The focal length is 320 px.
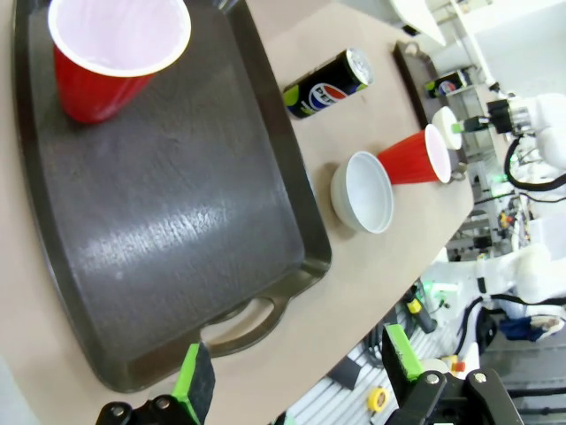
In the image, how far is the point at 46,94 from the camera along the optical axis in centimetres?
21.0

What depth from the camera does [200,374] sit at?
0.107 meters

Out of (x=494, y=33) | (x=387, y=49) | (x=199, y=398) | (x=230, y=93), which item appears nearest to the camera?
(x=199, y=398)

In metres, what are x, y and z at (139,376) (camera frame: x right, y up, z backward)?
(-0.117, -0.134, -0.235)

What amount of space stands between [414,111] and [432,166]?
0.355 m

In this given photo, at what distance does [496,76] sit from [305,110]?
508.7 cm

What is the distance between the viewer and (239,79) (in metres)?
0.357

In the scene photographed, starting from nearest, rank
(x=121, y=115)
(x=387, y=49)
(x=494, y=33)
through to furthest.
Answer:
(x=121, y=115) < (x=387, y=49) < (x=494, y=33)

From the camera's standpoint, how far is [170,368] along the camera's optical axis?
25.2 centimetres

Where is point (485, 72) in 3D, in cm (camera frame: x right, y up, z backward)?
(315.7, 221.3, -374.1)

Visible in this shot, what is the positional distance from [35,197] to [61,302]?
0.082 meters

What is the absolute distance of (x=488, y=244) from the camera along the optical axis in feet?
8.198

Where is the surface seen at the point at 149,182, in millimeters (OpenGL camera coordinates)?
(-115, 33, -277)

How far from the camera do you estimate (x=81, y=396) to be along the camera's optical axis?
0.669ft

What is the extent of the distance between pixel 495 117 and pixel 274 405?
74.9 centimetres

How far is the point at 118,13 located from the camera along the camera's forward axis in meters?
0.189

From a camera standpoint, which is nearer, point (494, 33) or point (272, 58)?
point (272, 58)

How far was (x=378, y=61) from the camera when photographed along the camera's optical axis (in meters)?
0.634

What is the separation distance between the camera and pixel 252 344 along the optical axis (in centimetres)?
30.9

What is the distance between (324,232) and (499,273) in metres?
0.768

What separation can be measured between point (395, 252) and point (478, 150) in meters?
2.523

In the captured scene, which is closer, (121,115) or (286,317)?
(121,115)

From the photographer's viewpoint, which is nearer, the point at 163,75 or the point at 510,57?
the point at 163,75
